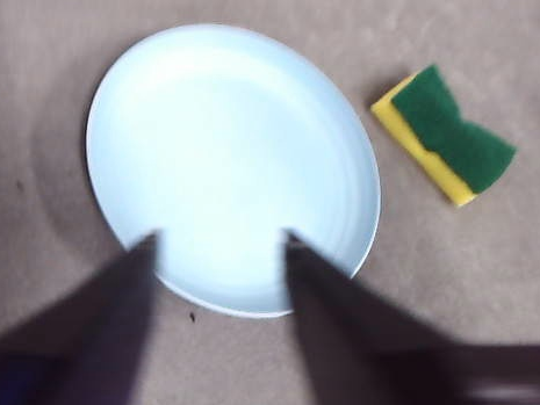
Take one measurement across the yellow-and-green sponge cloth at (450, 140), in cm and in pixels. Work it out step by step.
Real size: about 10.4 cm
Opposite edges: (397, 85), (492, 183)
Size in pixels = sqrt((492 - 397)^2 + (183 - 85)^2) = 136 px
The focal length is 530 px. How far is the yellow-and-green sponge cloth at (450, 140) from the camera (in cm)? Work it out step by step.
Depth = focal length * real size / size in pixels = 530 * 10.4 / 136 = 40.5 cm
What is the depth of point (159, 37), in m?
0.357
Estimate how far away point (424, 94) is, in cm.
42.2
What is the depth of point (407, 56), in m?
0.488
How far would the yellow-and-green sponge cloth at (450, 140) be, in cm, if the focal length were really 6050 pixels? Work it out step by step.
Depth = focal length * real size / size in pixels = 6050 * 10.4 / 136 = 462.6 cm
